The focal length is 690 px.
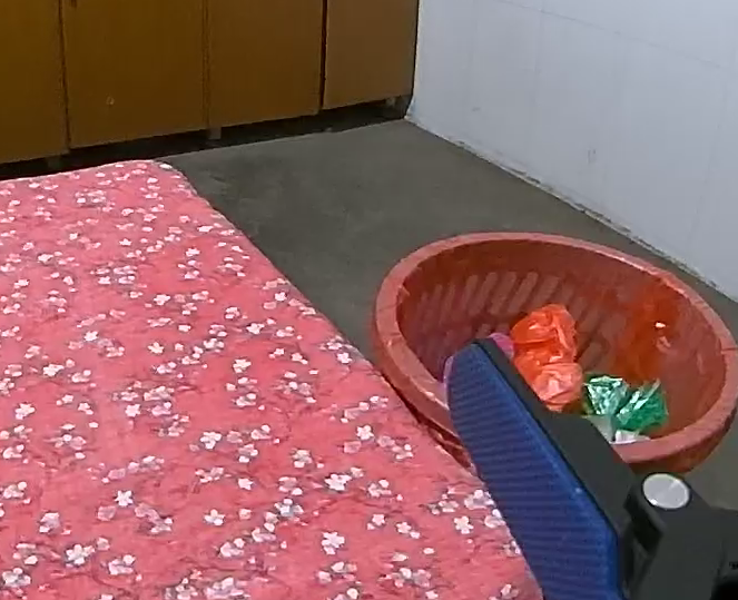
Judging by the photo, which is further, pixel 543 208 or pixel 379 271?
pixel 543 208

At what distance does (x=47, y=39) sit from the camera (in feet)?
5.00

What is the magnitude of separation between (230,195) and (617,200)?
3.392ft

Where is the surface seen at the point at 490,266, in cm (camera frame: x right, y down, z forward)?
(10.6, -2.6, 59.4)

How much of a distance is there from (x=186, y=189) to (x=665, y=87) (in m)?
1.33

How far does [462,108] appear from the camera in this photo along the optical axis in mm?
2129

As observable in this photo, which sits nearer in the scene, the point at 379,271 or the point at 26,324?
the point at 26,324

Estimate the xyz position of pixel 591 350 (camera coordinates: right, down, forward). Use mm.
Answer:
(209, 53, 619)

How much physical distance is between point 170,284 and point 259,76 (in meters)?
1.61

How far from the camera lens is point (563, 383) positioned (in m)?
0.53

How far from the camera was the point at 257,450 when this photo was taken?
0.36m

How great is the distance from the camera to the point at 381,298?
1.612 feet

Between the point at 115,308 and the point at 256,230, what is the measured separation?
3.914 feet

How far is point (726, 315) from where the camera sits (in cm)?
145.0

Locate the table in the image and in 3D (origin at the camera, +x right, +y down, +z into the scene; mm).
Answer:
[2,377], at (-213, 54, 368)

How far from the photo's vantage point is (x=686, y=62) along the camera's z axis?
1.44m

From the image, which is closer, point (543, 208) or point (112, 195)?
point (112, 195)

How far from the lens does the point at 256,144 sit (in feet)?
6.73
